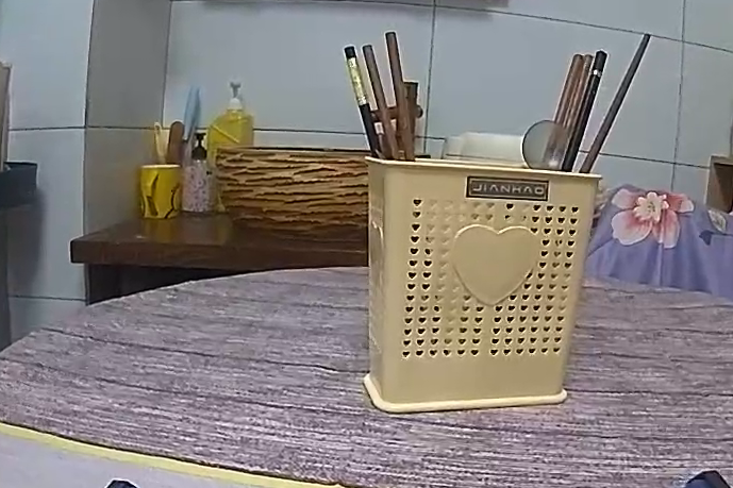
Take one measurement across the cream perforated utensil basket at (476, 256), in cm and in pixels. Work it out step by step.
Physical size ≈ 13.5 cm
Edge pixels: (370, 285), (579, 289)
Size in the image = sqrt((579 - 370)^2 + (289 - 285)^2) = 209 px
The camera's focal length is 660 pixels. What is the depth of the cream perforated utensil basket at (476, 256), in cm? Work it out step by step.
Depth = focal length * physical size / size in the image = 660 * 13.5 / 209 = 42.6 cm
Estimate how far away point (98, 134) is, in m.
1.020
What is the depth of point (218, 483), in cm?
30.2
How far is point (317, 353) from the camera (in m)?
0.502
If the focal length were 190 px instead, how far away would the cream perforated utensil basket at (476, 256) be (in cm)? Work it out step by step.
Depth = focal length * physical size / size in the image = 190 * 13.5 / 209 = 12.3 cm
